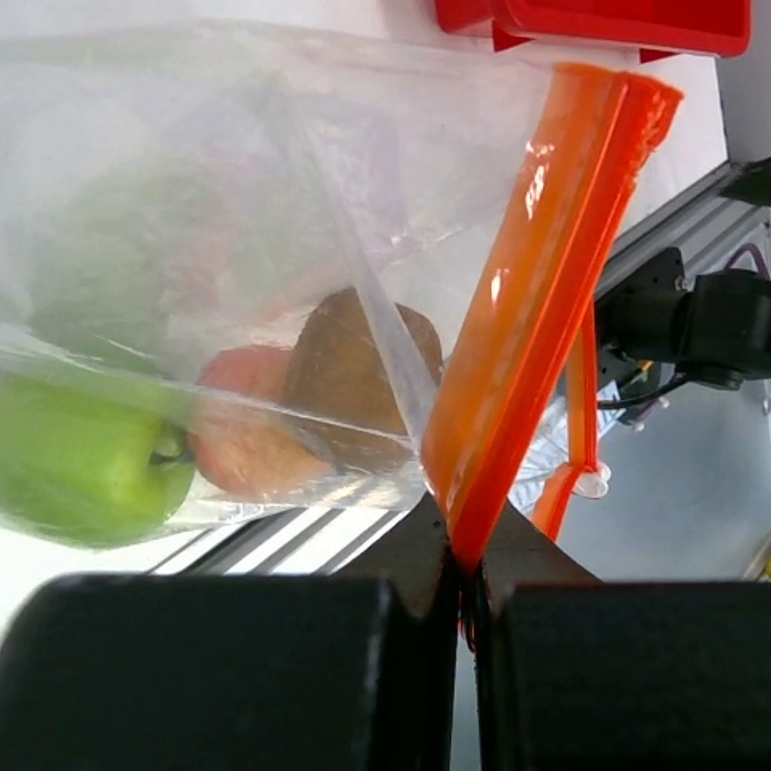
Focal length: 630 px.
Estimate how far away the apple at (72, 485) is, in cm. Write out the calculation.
True span ~ 6.6 cm
Edges: (55, 537), (102, 397)
Apparent span = sqrt((102 - 55)**2 + (537 - 397)**2) = 148 px
Distance from the camera = focal length * true span / apparent span = 630 * 6.6 / 148 = 28.1 cm
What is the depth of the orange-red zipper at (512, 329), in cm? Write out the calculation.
True span ~ 6.7 cm
Edges: (439, 502), (623, 71)
Apparent span = sqrt((623 - 439)**2 + (502 - 71)**2) = 469 px
Distance from the camera = focal length * true span / apparent span = 630 * 6.7 / 469 = 9.0 cm
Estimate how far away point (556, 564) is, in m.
0.084
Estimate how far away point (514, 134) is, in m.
0.437
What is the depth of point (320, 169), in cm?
35.2
